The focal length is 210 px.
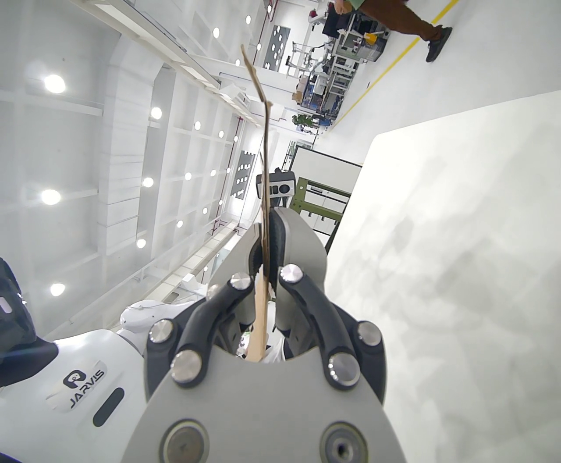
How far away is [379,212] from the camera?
17.47 inches

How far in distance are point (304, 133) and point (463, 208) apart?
257.44 inches

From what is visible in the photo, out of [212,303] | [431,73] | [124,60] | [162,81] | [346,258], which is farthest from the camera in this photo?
[162,81]

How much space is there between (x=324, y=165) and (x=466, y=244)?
1.564 meters

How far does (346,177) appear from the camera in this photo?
1594 millimetres

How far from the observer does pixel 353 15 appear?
2862 mm

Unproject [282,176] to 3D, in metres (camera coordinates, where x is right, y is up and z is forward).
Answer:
(0.016, 0.072, 0.344)

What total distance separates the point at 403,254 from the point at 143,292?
637.5cm

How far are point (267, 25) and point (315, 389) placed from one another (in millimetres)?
7966

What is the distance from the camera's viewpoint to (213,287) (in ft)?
0.274

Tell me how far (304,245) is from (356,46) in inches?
178.15

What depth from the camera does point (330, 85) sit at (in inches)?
187.90

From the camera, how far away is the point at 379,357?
0.205ft

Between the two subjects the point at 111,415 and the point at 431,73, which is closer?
the point at 111,415

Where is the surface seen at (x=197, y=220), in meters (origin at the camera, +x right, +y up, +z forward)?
(-2.360, -0.010, 6.500)

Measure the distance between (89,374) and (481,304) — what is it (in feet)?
1.937

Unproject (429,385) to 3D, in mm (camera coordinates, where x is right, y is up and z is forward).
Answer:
(166, -175, 199)

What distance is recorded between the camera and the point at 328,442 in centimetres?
4.4

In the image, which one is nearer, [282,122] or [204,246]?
[282,122]

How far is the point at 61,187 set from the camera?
291.0 cm

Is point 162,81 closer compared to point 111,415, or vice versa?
point 111,415

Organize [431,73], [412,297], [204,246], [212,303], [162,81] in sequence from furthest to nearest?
1. [204,246]
2. [162,81]
3. [431,73]
4. [412,297]
5. [212,303]

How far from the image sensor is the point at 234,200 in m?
7.058
